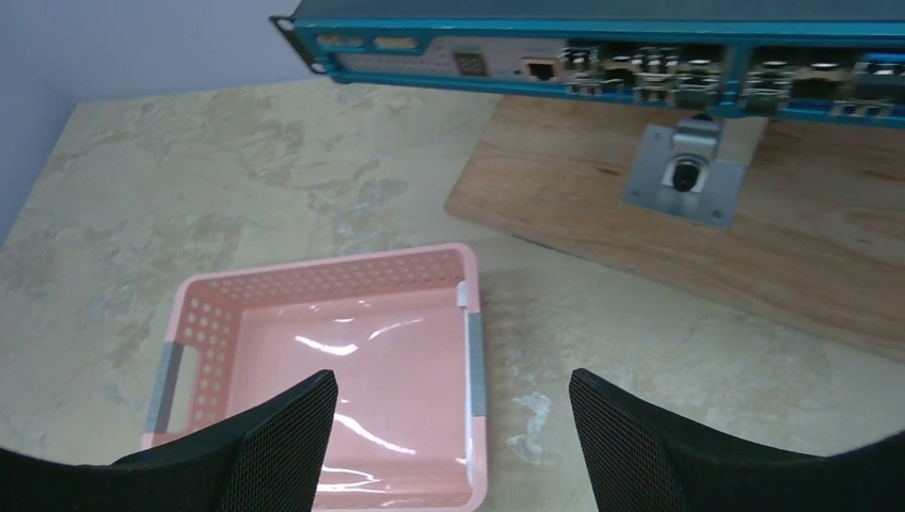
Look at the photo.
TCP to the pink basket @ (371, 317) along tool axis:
23.5 centimetres
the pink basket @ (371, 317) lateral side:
left
